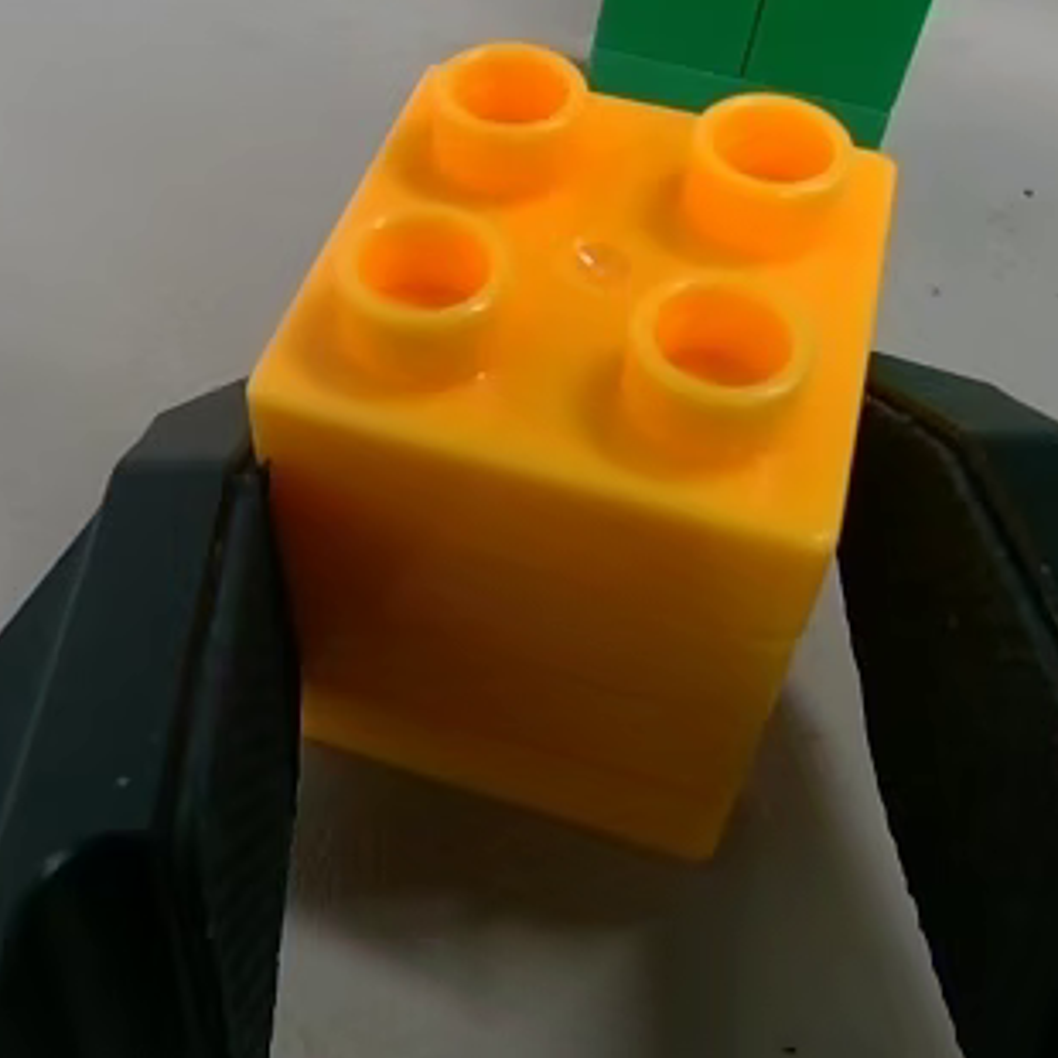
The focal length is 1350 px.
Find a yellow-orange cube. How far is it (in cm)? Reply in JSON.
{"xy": [558, 387], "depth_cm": 7.5}
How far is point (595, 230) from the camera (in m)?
0.08
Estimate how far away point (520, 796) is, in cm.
9.0
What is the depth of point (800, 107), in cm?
8.7
